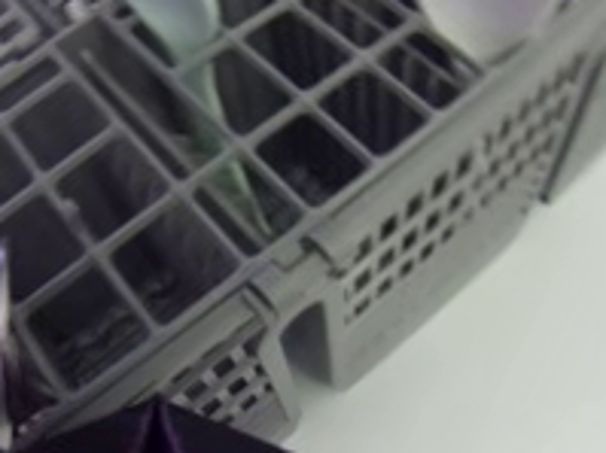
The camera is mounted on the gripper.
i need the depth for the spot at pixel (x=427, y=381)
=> 0.217 m
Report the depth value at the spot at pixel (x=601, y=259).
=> 0.230 m
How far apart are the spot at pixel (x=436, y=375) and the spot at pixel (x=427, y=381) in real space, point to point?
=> 0.004 m
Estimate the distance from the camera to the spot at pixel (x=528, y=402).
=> 0.210 m
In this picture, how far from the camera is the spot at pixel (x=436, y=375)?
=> 0.217 m
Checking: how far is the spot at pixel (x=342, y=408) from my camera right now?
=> 0.215 m
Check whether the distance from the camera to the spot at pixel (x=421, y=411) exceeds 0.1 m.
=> Yes
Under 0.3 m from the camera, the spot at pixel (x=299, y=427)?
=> Yes
